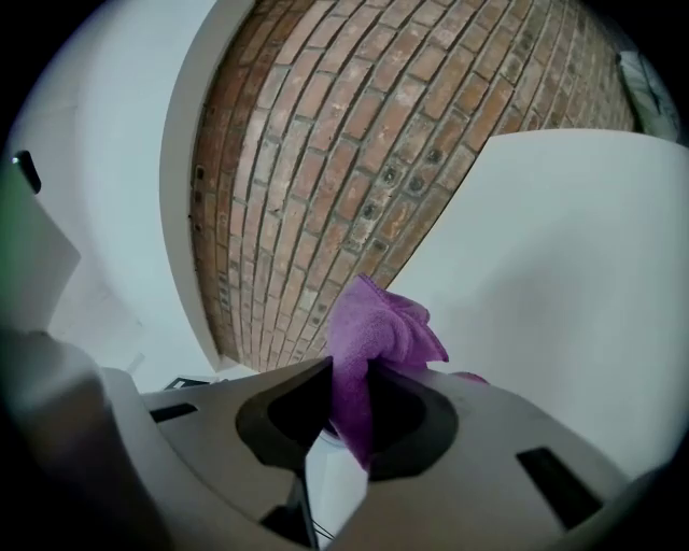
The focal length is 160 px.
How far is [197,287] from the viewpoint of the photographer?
57.7cm

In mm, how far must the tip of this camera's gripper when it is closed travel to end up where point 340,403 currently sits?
35

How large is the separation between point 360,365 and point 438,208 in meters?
0.392

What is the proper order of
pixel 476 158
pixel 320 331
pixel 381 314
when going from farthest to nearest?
pixel 320 331, pixel 476 158, pixel 381 314

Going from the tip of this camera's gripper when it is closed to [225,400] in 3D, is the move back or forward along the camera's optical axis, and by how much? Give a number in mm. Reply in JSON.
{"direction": "back", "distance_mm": 63}

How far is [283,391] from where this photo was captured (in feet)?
0.199

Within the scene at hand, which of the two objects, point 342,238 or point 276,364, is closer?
point 342,238

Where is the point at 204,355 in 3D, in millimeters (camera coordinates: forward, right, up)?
(730, -868, -465)

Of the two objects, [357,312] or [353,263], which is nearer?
[357,312]

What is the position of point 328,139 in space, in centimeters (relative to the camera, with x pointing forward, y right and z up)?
(29.0, -4.3, 30.4)

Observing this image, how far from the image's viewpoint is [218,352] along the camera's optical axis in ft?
3.010

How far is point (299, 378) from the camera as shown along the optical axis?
74mm

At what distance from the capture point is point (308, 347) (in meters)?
0.723

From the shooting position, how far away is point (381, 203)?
358 mm

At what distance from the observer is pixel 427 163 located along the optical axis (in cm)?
29.1

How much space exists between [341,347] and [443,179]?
0.402 metres

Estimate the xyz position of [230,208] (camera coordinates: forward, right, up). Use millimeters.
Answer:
(397, -347, 207)

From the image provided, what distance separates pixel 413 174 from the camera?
1.021 ft

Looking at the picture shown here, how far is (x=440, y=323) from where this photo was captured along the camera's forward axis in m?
0.243

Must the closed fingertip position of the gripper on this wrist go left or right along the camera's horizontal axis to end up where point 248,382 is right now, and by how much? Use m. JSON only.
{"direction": "left", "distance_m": 0.039}

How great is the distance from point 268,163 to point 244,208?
14.6cm

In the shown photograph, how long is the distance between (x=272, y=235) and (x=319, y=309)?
295 millimetres

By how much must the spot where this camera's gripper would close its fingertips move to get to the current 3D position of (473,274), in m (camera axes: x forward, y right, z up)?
(0.106, 0.197, 0.058)

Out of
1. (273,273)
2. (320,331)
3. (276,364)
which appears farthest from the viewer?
(276,364)

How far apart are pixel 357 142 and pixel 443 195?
0.225 m

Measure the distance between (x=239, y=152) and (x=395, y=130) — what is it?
0.382 m

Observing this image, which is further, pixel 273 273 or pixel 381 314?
pixel 273 273
